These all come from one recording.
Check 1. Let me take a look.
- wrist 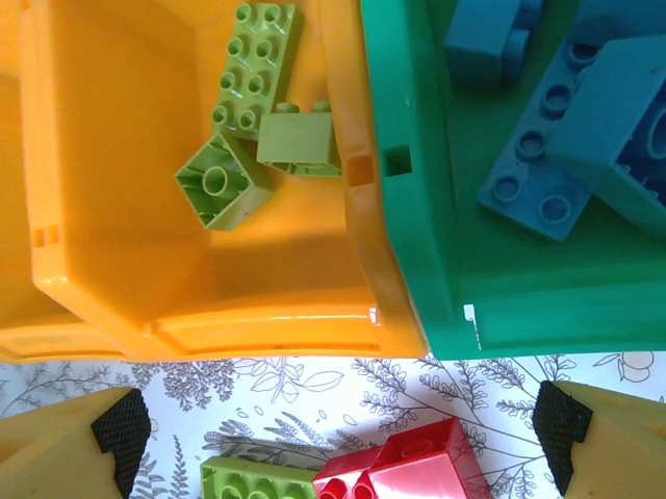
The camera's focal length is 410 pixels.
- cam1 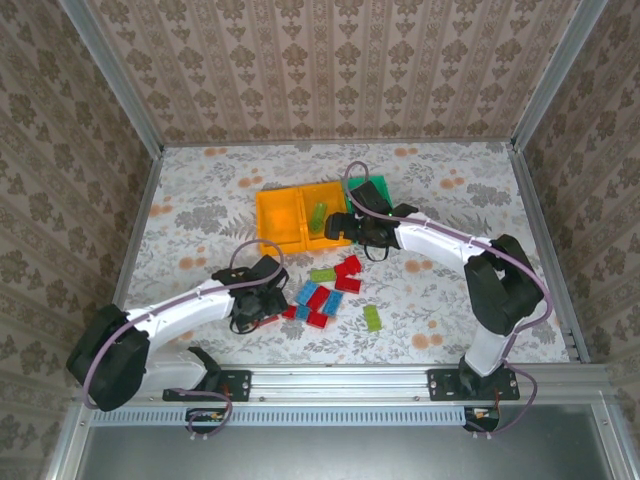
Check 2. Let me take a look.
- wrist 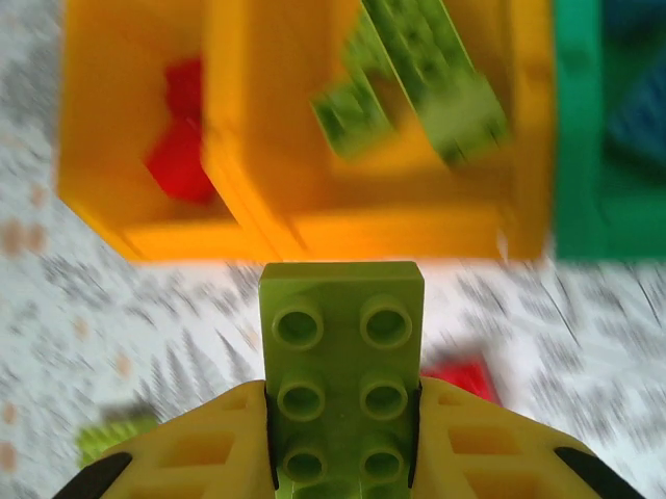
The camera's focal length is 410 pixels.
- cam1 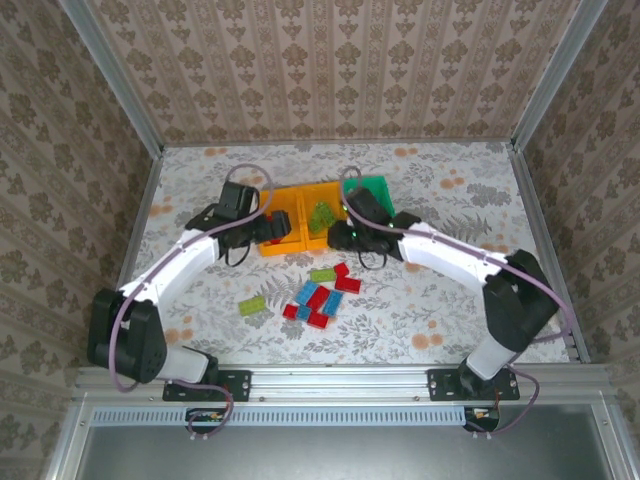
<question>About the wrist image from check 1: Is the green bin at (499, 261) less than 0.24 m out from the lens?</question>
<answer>yes</answer>
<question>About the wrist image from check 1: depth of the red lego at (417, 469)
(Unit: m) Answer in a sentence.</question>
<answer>Along the camera's viewing axis, the red lego at (417, 469) is 0.140 m out.</answer>
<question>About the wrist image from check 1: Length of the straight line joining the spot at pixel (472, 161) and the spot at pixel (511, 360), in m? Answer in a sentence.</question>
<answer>Measured in 3D, the distance from the spot at pixel (472, 161) to the spot at pixel (511, 360) is 0.079 m.</answer>
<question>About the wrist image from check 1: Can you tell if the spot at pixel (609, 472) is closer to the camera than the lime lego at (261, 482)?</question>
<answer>yes</answer>
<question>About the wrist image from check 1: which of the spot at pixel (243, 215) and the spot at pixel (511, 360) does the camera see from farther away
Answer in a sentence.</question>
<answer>From the camera's viewpoint, the farther of the spot at pixel (243, 215) and the spot at pixel (511, 360) is the spot at pixel (243, 215).</answer>
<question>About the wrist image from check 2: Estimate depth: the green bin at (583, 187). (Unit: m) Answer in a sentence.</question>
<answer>The camera sees the green bin at (583, 187) at a depth of 0.124 m.</answer>
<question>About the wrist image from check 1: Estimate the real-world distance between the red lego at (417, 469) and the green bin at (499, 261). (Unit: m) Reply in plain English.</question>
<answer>Straight-line distance, the red lego at (417, 469) to the green bin at (499, 261): 0.081 m.</answer>
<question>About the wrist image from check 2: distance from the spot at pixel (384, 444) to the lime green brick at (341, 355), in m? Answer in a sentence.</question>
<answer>The spot at pixel (384, 444) and the lime green brick at (341, 355) are 0.021 m apart.</answer>
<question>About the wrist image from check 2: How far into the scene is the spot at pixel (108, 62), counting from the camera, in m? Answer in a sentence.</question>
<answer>The spot at pixel (108, 62) appears at a camera distance of 0.239 m.</answer>
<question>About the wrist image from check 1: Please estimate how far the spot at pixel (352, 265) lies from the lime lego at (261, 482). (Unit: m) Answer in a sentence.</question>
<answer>The spot at pixel (352, 265) and the lime lego at (261, 482) sit about 0.111 m from each other.</answer>
